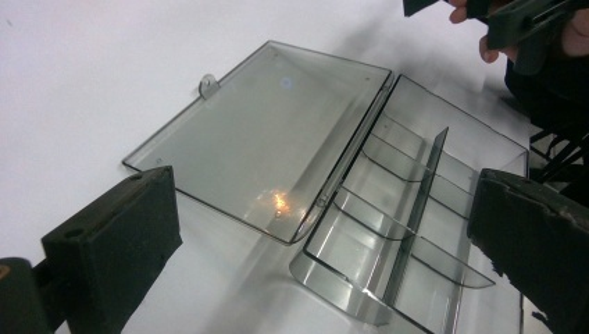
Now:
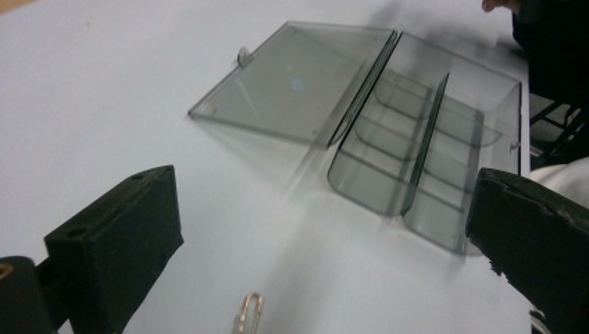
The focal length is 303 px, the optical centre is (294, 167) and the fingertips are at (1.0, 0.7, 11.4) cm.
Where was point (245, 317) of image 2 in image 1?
out of view
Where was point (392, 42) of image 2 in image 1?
[388, 87]
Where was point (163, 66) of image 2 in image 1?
[101, 90]
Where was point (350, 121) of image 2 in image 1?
[324, 206]
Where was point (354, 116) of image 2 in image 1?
[332, 194]
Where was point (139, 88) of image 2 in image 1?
[63, 120]
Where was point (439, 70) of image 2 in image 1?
[437, 121]
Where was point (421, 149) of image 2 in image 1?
[410, 225]
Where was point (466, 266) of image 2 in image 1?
out of view
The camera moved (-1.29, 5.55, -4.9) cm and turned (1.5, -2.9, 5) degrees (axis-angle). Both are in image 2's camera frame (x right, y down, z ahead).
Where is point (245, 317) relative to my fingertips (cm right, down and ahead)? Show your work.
Same point in image 1: out of view, so can't triangulate
Depth ≈ 17.3 cm
Right of the camera = (x - centre x) * depth / focal length = (245 - 294) * 17.3 / 303 = -2.8 cm
Down from the camera = (y - centre y) * depth / focal length = (317 - 167) * 17.3 / 303 = 8.6 cm
From the fingertips = (right, down, depth) - fingertips = (-2.8, 8.6, 17.3) - (1.0, 0.7, 11.4) = (-3.8, 7.9, 5.9) cm
Would the fingertips close on that exact spot? no
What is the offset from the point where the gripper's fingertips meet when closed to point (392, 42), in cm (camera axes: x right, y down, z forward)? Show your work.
Same point in image 1: (388, 87)
Lens distortion: small
With the camera's turn undone = (388, 87) rotated by (-1.5, 2.9, -5) degrees = (397, 86)
Shift in y = 86 - 42 = 44 px
Pixels from centre = 86 - 167 = -81 px
Depth = (focal length * move down - pixels from centre * move ahead) / shift = (303 * 5.55 - (-81) * (-4.9)) / 44 = (1681.65 - 396.9) / 44 = 1284.75 / 44 = 29.2 cm
Right of the camera = (x - centre x) * depth / focal length = (392 - 294) * 29.2 / 303 = 9.4 cm
Down from the camera = (y - centre y) * depth / focal length = (42 - 167) * 29.2 / 303 = -12.0 cm
From the fingertips = (right, down, depth) - fingertips = (9.4, -12.0, 29.2) - (1.0, 0.7, 11.4) = (8.4, -12.7, 17.8) cm
Would the fingertips close on that exact spot? no
